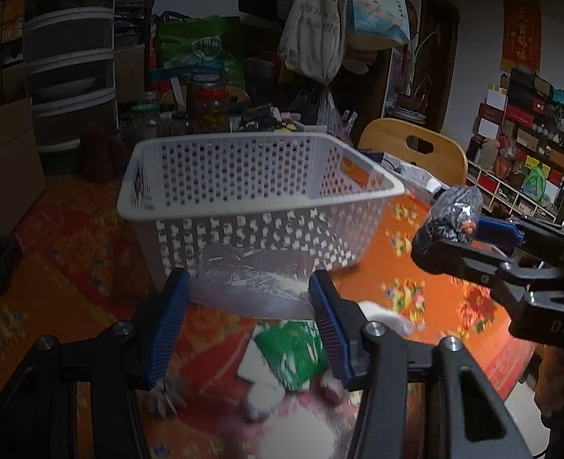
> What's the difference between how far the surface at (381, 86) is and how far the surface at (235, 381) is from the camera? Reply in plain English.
From the viewpoint, the surface at (381, 86) is farther than the surface at (235, 381) by approximately 184.8 cm.
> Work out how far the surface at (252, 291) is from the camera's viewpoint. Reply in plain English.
Looking through the camera, the surface at (252, 291) is about 12.1 cm away.
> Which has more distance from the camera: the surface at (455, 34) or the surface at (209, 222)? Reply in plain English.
Of the surface at (209, 222) and the surface at (455, 34), the one with the larger depth is the surface at (455, 34).
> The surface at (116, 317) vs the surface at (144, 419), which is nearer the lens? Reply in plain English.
From the camera's viewpoint, the closer of the surface at (116, 317) and the surface at (144, 419) is the surface at (144, 419).
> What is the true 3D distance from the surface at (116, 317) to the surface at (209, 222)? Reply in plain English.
The surface at (116, 317) and the surface at (209, 222) are 15.9 cm apart.
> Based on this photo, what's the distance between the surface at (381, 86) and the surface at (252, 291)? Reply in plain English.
The estimated distance from the surface at (252, 291) to the surface at (381, 86) is 249.2 cm.
